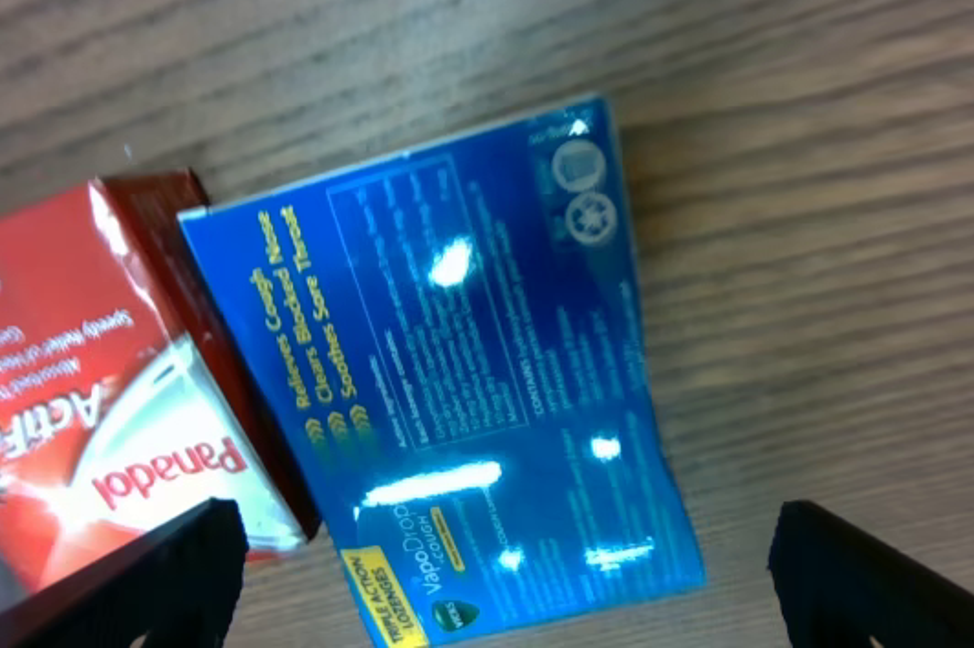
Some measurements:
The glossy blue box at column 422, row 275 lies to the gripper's left.
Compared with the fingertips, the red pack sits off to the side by 8.5 cm to the left.
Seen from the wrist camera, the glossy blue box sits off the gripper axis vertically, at 3.2 cm up.
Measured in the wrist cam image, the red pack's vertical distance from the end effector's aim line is 0.8 cm up.
